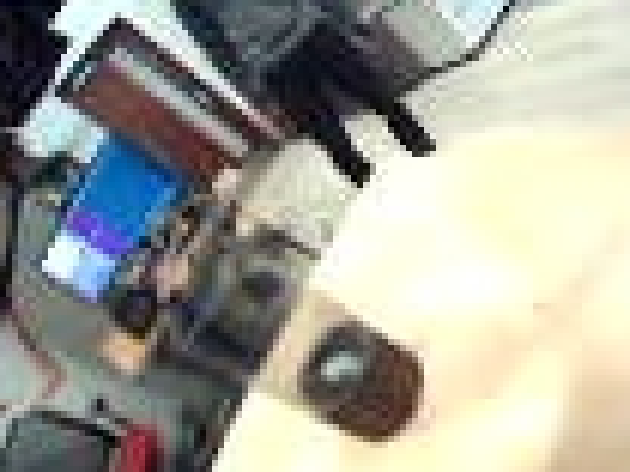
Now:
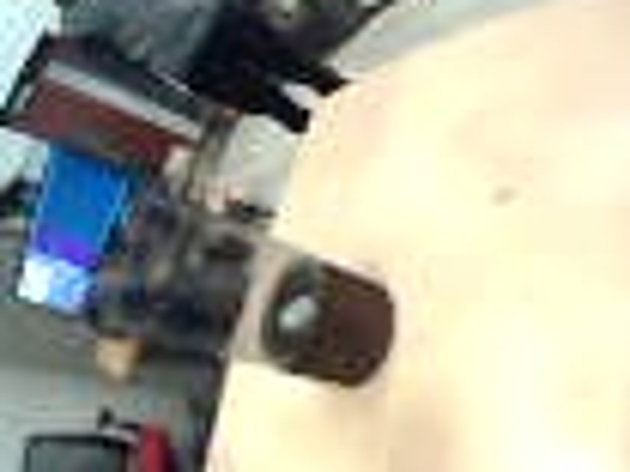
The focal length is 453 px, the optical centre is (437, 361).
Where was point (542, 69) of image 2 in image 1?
[592, 196]
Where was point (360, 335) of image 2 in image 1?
[391, 402]
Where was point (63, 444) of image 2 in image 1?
[53, 423]
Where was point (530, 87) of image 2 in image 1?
[578, 211]
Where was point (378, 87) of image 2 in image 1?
[439, 170]
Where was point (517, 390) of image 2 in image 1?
out of view
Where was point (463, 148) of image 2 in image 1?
[510, 252]
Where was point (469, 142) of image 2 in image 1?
[516, 247]
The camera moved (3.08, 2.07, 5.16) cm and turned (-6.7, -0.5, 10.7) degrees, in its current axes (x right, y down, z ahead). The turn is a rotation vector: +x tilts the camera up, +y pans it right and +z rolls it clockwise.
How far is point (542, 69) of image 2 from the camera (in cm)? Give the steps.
Match in image 1: (592, 196)
Lens distortion: too large to triangulate
Depth ~ 38.6 cm
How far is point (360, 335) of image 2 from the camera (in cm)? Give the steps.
Match in image 1: (391, 402)
Lens distortion: small
Without the rotation = (391, 402) rotated by (6.7, 0.5, -10.7) degrees = (399, 357)
Shift in x = 399 - 360 = 39 px
Pixels from centre = 399 - 437 = -38 px
Depth = (focal length * move right - pixels from centre * move ahead) / shift = (453 * 3.08 - (-38) * 5.16) / 39 = (1395.24 - (-196.08)) / 39 = 1591.32 / 39 = 40.8 cm
